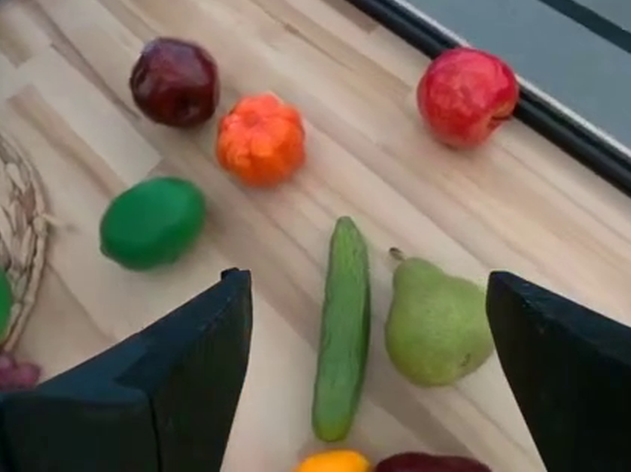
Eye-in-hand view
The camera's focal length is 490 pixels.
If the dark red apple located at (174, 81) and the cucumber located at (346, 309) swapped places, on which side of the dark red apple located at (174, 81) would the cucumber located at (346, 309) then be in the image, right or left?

left

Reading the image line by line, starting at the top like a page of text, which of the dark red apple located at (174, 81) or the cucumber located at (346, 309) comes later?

the cucumber

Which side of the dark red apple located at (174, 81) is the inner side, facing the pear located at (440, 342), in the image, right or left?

right

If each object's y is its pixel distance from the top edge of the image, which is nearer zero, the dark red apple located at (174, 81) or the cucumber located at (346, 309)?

the dark red apple

